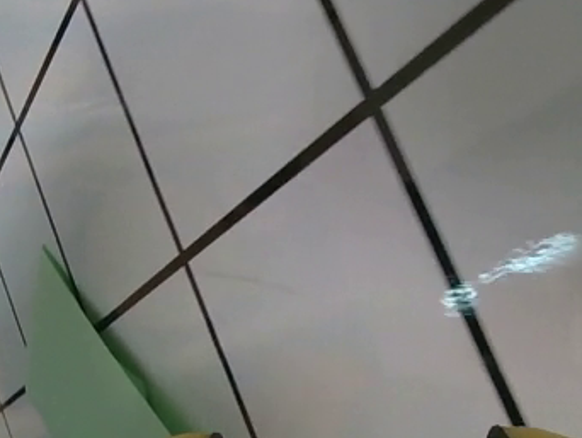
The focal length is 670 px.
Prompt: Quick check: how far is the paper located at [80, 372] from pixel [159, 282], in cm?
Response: around 10.4cm

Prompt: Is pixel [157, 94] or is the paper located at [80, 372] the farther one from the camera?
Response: the paper located at [80, 372]

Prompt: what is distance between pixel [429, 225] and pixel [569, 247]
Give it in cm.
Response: around 3.1cm

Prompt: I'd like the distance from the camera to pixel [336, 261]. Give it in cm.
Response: around 16.0cm

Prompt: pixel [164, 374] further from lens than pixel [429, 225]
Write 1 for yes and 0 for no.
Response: 1

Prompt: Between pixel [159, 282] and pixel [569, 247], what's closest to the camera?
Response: pixel [569, 247]

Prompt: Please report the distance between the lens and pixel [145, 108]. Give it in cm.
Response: around 21.6cm

